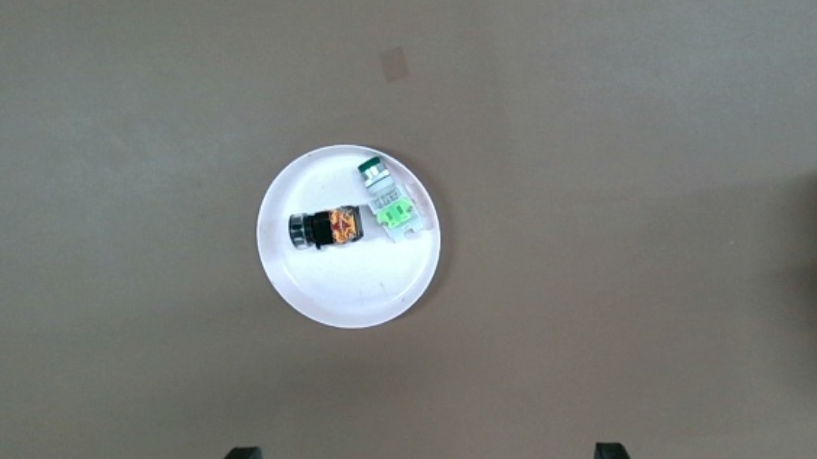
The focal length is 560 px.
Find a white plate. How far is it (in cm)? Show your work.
Pixel: (362, 283)
Endpoints: (257, 236), (439, 236)
Size in the image = 439 − 257 = 182 px
Physical size ≈ 18.5 cm
Depth = focal length × physical size / size in the image = 560 × 18.5 / 182 = 56.9 cm
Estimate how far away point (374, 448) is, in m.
0.611
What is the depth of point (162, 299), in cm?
59.5
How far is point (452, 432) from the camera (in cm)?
60.5
